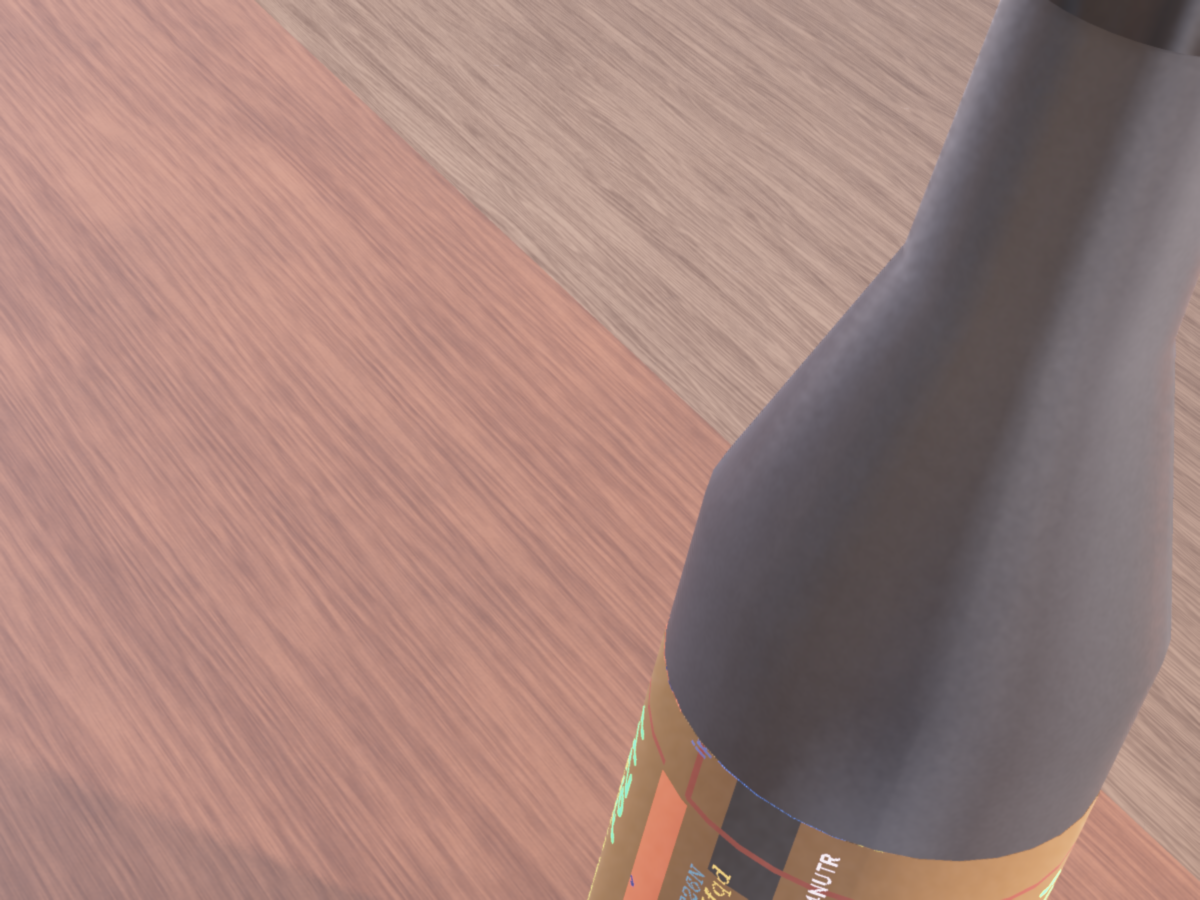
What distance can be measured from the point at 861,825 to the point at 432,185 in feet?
1.208

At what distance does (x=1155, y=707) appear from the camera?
1508mm

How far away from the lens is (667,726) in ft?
0.831

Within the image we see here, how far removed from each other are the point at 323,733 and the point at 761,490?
0.601 feet

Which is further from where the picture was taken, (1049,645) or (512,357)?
(512,357)

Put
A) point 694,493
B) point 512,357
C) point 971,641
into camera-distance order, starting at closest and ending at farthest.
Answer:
point 971,641, point 694,493, point 512,357

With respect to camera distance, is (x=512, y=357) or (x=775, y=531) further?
(x=512, y=357)

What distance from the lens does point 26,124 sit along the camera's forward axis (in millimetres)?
556

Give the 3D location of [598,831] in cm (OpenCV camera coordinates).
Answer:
(0.0, 7.4, 38.6)

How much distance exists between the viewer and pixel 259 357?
0.489 metres

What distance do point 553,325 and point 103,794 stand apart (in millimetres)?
202

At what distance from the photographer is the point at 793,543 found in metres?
0.227

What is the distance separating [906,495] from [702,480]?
266 millimetres

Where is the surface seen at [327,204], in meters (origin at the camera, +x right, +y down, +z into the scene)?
(-0.076, -0.069, 0.553)

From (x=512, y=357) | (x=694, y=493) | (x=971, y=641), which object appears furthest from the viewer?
(x=512, y=357)

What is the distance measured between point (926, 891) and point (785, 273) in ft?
5.589

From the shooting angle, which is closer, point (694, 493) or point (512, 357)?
point (694, 493)

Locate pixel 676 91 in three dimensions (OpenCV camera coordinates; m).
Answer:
(0.085, -0.398, 2.196)

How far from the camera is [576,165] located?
6.612ft

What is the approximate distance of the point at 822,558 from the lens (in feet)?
0.737

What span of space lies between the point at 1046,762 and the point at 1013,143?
0.074 meters

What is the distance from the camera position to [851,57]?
236.1 centimetres

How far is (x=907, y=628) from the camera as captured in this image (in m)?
0.221
